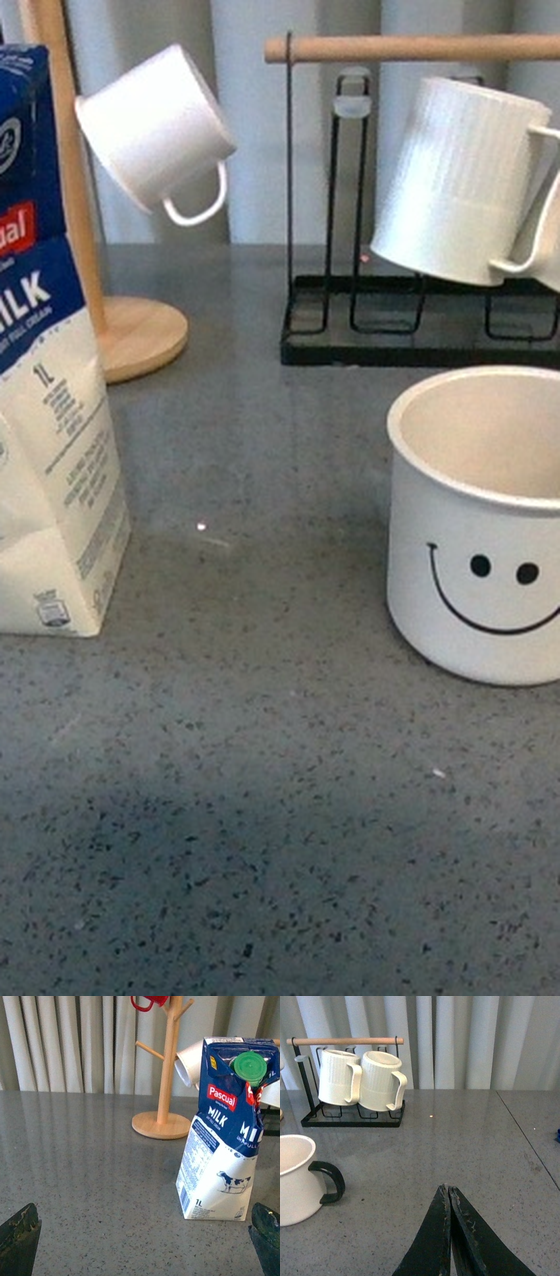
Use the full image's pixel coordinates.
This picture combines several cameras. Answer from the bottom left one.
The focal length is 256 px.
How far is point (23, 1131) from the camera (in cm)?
50.3
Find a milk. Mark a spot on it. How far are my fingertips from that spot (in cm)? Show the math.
Where the fingertips would meet: at (139, 1207), depth ≈ 10.2 cm
Milk: at (225, 1130), depth ≈ 25.2 cm
Ahead = object depth - fingertip depth = 25.2 - 10.2 = 15.0 cm
Right of the fingertips ≈ 9.9 cm
Down from the fingertips ≈ -4.4 cm
Total distance = √(ahead² + right² + down²) = √(15.0² + 9.9² + (-4.4)²) = 18.5 cm
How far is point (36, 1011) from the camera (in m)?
0.631
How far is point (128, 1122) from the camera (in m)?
0.565
